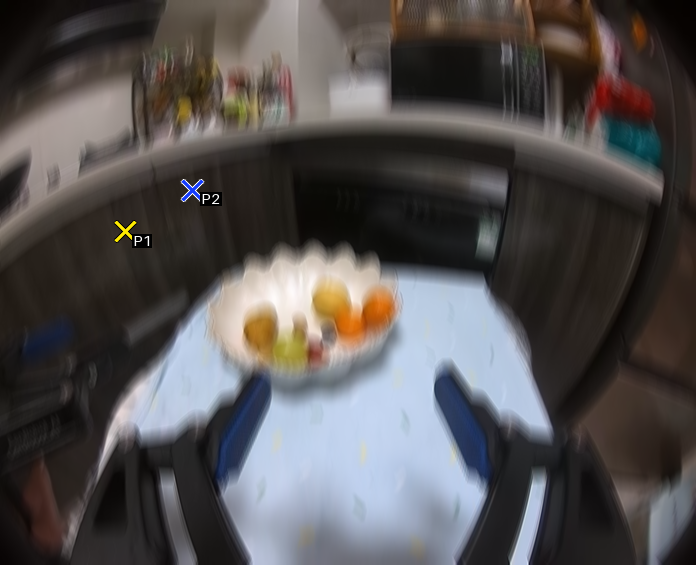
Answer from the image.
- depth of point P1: 41cm
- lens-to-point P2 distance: 52cm
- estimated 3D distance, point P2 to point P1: 19cm
